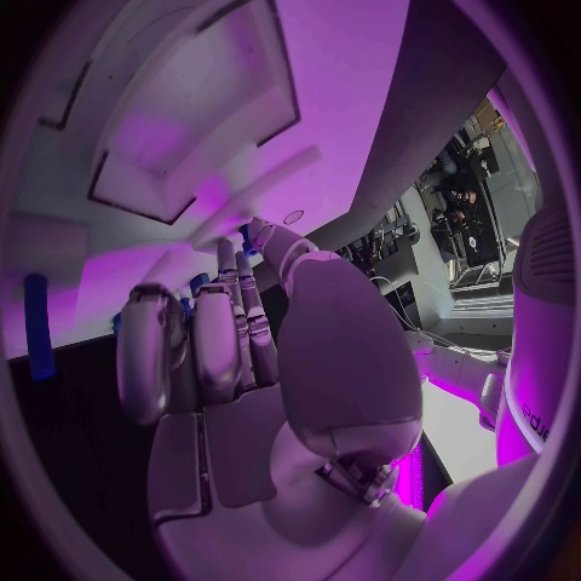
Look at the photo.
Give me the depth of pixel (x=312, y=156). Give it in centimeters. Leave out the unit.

9.3

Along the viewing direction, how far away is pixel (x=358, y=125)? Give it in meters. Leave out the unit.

0.080

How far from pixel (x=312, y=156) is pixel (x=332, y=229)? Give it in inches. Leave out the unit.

8.8

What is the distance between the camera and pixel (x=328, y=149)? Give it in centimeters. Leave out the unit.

9.5

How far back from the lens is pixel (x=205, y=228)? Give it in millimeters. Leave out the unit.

109

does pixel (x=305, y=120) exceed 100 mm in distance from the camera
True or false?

False.

